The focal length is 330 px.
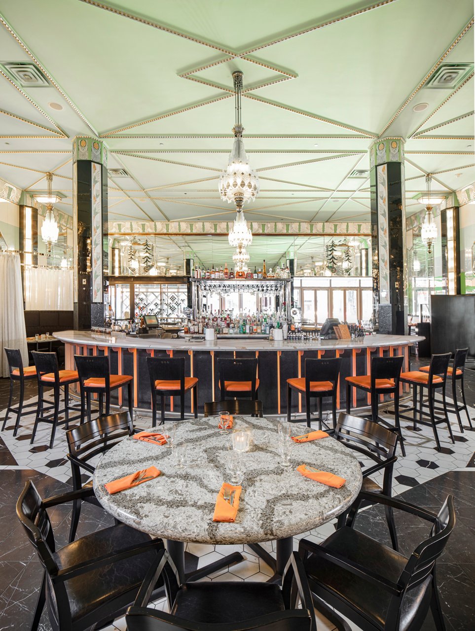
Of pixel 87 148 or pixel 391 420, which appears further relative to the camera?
pixel 87 148

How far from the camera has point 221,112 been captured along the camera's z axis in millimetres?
5328

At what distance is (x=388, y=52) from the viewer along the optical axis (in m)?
4.09

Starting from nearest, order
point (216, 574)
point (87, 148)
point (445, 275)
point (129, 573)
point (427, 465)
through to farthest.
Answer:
1. point (129, 573)
2. point (216, 574)
3. point (427, 465)
4. point (87, 148)
5. point (445, 275)

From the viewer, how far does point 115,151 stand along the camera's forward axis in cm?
660

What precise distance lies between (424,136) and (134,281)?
29.4ft

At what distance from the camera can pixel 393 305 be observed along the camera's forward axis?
617 centimetres

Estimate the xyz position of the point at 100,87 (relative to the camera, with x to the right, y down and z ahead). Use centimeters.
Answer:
(-195, -325, 470)

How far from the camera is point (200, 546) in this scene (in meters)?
2.40

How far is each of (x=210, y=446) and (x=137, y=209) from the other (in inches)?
376

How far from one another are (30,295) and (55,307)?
2.49 ft

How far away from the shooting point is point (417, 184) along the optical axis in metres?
8.70

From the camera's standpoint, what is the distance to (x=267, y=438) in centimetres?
211

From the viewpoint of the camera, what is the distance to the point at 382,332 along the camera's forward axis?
6.28 m

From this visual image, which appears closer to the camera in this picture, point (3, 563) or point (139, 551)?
point (139, 551)

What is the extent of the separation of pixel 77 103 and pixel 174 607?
245 inches

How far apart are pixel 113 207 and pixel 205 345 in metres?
7.22

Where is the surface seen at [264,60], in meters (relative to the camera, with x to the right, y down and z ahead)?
(0.35, -3.26, 4.20)

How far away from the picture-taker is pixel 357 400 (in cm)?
509

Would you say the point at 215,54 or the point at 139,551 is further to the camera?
the point at 215,54

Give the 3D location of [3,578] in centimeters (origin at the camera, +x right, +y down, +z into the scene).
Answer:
(-146, 165, 206)

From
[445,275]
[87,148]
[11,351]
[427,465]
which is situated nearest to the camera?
[427,465]

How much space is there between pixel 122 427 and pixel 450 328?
384 inches
